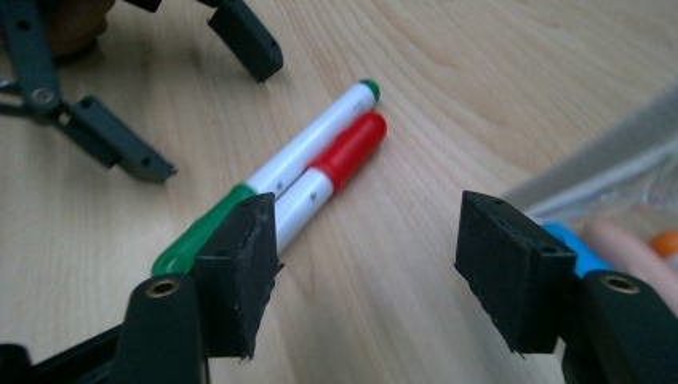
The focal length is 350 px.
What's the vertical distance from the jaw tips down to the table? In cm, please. The drop is 3.3cm.
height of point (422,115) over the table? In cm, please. It's 0.0cm up.
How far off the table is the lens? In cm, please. It's 12.9cm up.
